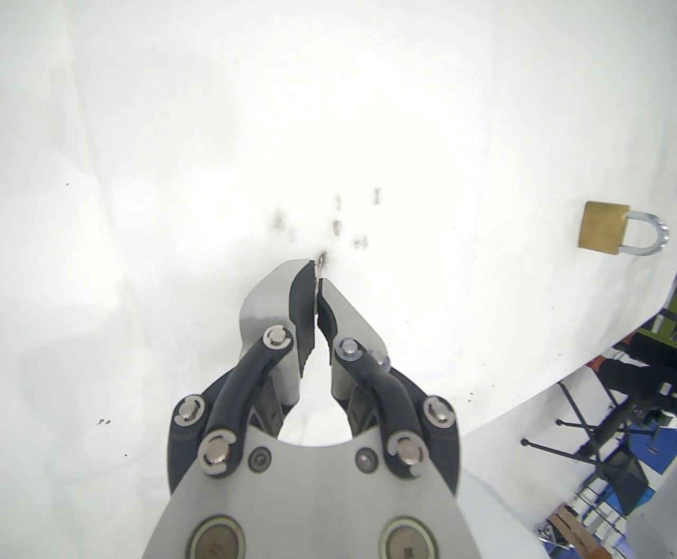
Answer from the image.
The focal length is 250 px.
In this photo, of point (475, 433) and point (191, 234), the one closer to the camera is point (191, 234).
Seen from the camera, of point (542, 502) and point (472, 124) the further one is point (542, 502).
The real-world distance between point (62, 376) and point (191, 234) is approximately 9.6 cm.
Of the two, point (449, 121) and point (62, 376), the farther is point (449, 121).
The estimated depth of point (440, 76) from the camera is 12.9 cm.
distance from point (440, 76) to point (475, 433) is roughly 211.4 cm
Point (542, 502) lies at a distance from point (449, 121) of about 488.5 cm.
